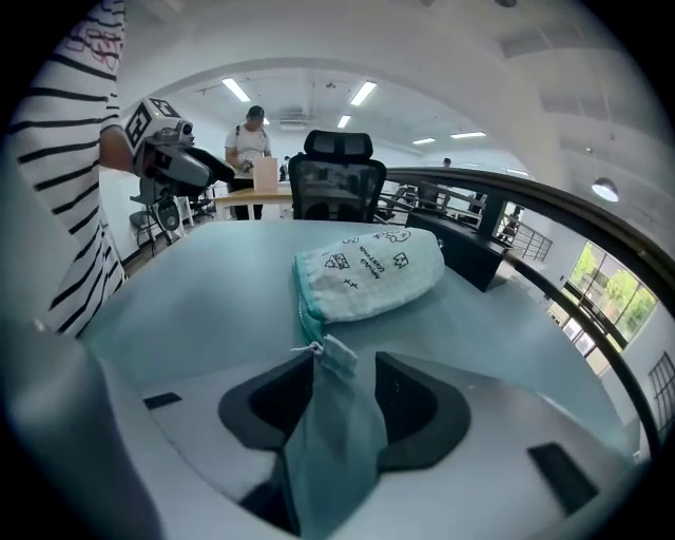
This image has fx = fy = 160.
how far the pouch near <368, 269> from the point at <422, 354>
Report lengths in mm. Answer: 109
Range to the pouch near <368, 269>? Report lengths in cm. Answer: 18.8
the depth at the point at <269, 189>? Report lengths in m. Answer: 1.358
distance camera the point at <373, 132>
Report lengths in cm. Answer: 379.0
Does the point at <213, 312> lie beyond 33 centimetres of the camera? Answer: No
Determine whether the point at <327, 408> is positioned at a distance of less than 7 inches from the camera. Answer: Yes
